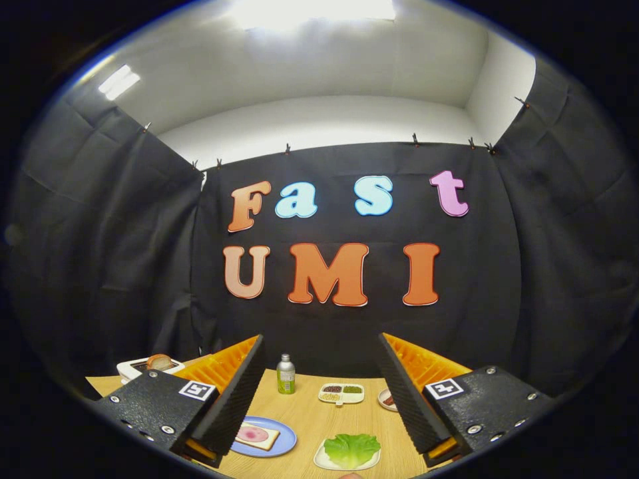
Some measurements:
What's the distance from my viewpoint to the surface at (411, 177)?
105.0 centimetres.
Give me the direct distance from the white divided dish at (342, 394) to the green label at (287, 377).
21.4 centimetres.
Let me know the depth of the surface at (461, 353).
72.7 centimetres.
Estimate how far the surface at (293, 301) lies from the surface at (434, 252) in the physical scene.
72.2 centimetres.
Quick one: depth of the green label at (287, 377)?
60.1 centimetres.
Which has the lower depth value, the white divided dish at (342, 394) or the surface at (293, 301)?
The white divided dish at (342, 394).
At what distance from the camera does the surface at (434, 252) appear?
90.8 centimetres.
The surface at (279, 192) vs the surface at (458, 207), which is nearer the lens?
The surface at (458, 207).
